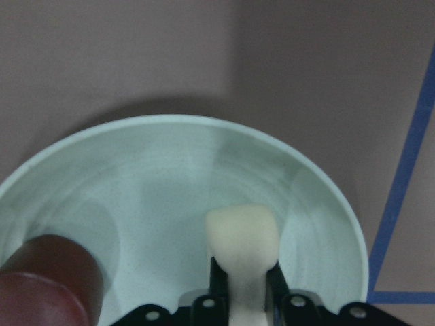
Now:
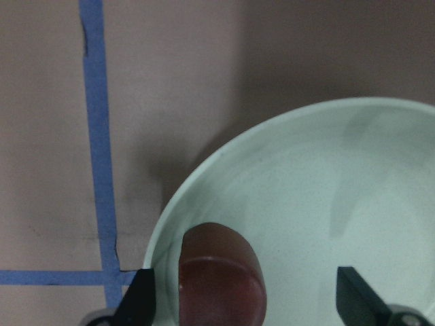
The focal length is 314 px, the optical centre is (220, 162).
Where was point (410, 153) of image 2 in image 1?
[249, 173]
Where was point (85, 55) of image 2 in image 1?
out of view
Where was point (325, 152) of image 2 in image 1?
[167, 168]
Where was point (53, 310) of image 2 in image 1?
out of view
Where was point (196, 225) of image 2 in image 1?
[34, 238]
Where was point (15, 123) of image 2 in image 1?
out of view
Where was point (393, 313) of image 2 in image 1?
on the gripper
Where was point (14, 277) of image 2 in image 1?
out of view
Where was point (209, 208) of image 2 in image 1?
[49, 220]
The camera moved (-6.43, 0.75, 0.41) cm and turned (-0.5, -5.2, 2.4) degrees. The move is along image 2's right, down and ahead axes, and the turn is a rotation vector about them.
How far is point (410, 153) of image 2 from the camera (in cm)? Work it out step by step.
Match in image 1: (249, 173)
Lens distortion: small
Corrected for the turn = (249, 173) rotated by (0.5, 5.2, -2.4) degrees = (278, 169)
Disparity in x = 278 - 410 = -132 px
Pixels from centre = 278 - 220 = 58 px
Depth = (focal length * move right - pixels from centre * move ahead) / disparity = (314 * (-6.43) - 58 * 0.41) / (-132) = (-2019.02 - 23.78) / (-132) = -2042.8 / (-132) = 15.5 cm
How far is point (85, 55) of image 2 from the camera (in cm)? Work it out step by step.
Match in image 1: out of view, so can't triangulate
Estimated depth: about 14.3 cm
